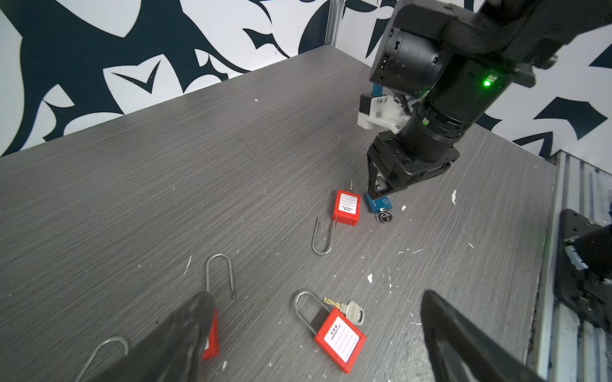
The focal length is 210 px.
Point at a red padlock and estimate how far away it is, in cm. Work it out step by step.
Location: (341, 337)
Endpoints: (315, 341), (342, 314)
Span in pixels = √((342 − 315)² + (341 − 314)²) = 38 px
Real span ≈ 4.0 cm
Depth = focal length × real span ÷ span in pixels = 210 × 4.0 ÷ 38 = 22.1 cm
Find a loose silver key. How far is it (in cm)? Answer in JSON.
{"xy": [351, 310], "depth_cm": 26.8}
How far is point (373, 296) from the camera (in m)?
0.283
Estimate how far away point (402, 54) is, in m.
0.180
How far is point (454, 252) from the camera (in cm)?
33.6
